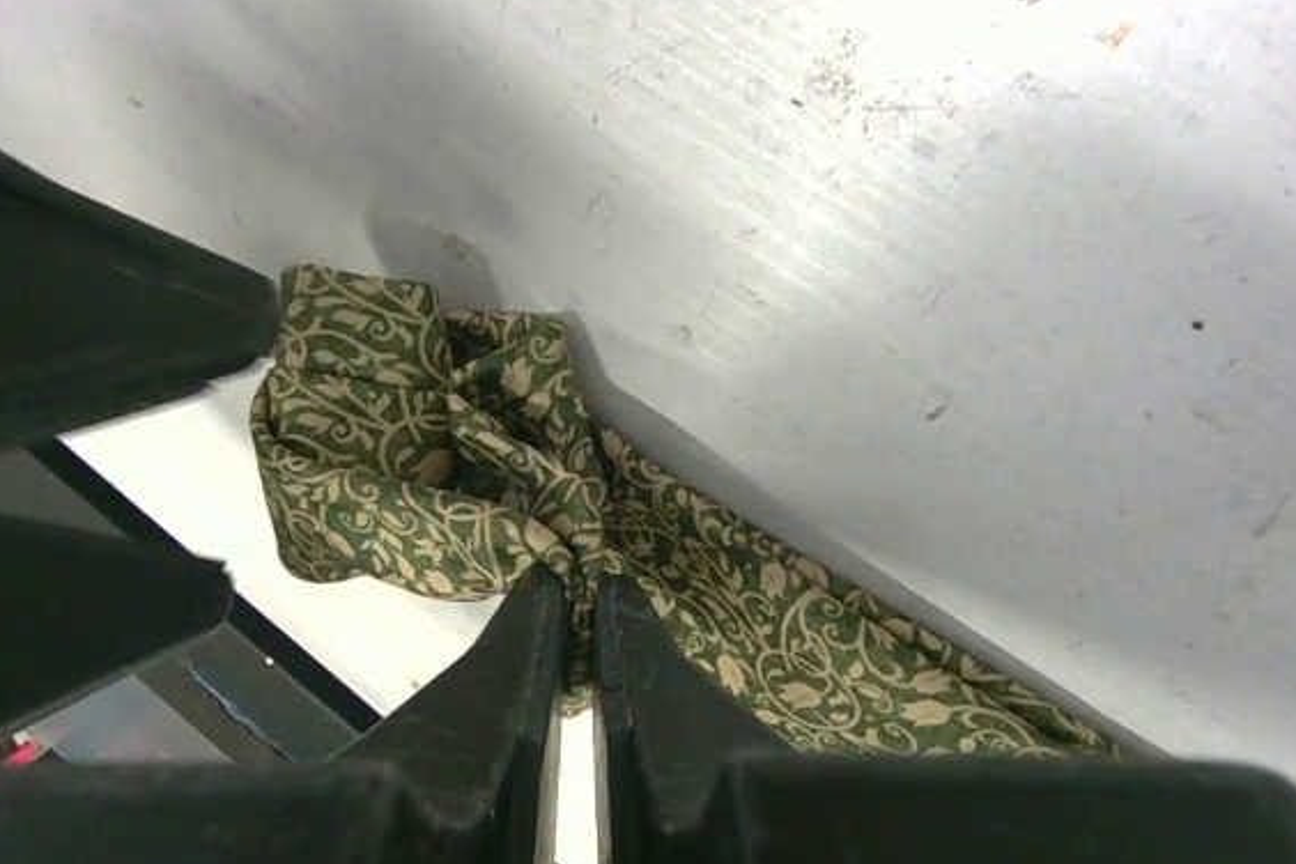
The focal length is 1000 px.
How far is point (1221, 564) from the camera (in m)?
0.120
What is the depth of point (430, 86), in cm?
14.8
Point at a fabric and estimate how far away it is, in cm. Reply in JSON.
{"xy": [444, 474], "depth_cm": 16.0}
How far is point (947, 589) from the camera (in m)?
0.147
